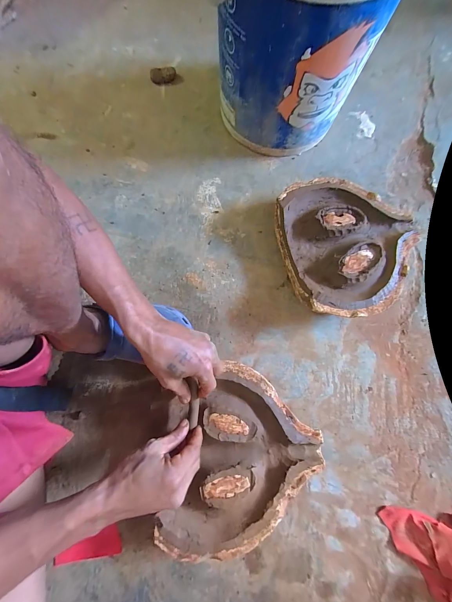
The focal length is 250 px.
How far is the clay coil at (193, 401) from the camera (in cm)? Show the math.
Edge pixels: (193, 378), (194, 429)
Physical span ≈ 7.8 cm
Span in pixels = √((194 - 193)² + (429 - 378)²) = 51 px
Depth = focal length × physical span / span in pixels = 250 × 7.8 / 51 = 38.2 cm
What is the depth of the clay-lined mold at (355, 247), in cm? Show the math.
Edge pixels: (276, 240), (417, 240)
Physical span ≈ 28.0 cm
Span in pixels = 417 - 276 = 141 px
Depth = focal length × physical span / span in pixels = 250 × 28.0 / 141 = 49.6 cm
